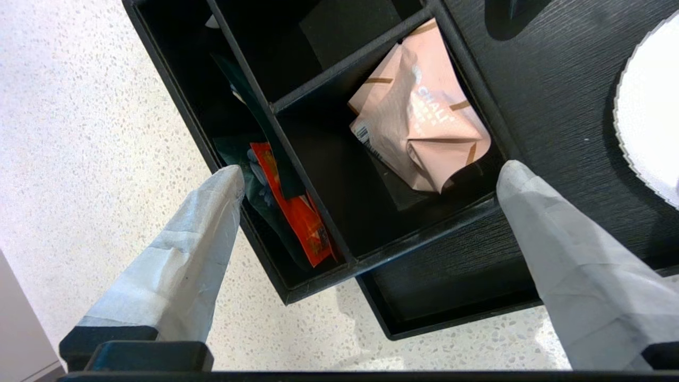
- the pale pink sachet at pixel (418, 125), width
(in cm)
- 5.9 centimeters
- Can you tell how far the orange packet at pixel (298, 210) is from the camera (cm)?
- 16.1 centimeters
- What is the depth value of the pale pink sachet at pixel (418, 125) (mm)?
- 146 millimeters
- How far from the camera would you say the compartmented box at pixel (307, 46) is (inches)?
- 8.2 inches
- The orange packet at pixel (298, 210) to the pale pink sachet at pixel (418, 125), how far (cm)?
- 6.6 centimeters
